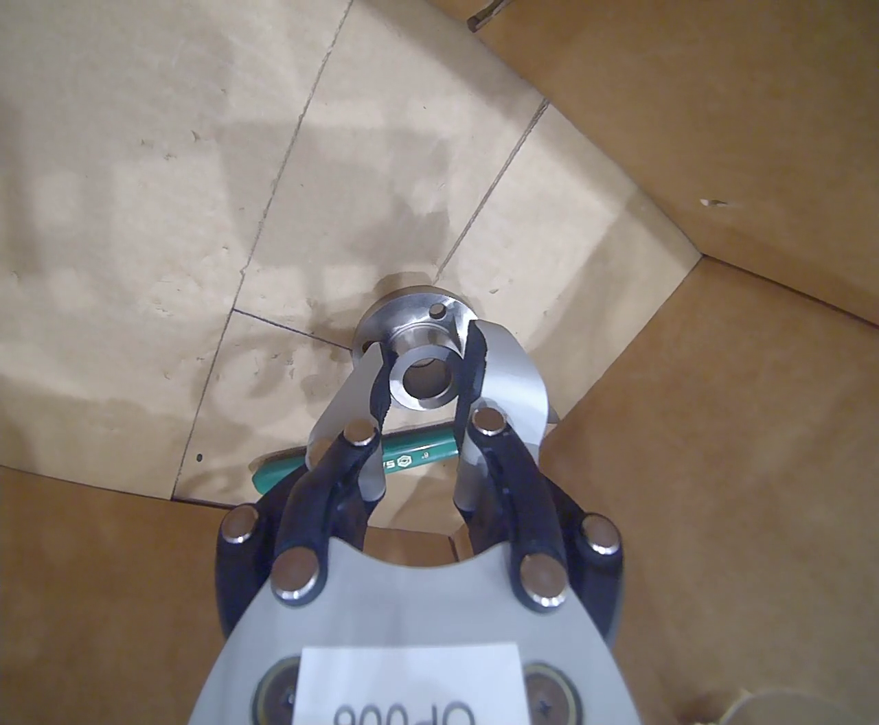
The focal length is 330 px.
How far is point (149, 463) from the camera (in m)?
0.142
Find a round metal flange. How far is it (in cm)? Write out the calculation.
Position in the image: (422, 323)
Edges: (395, 403), (425, 286)
Span in pixels = √((425 − 395)² + (403 − 286)²) = 121 px
Real span ≈ 4.7 cm
Distance = focal length × real span ÷ span in pixels = 330 × 4.7 ÷ 121 = 12.8 cm
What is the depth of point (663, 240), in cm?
14.1
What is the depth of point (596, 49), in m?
0.068
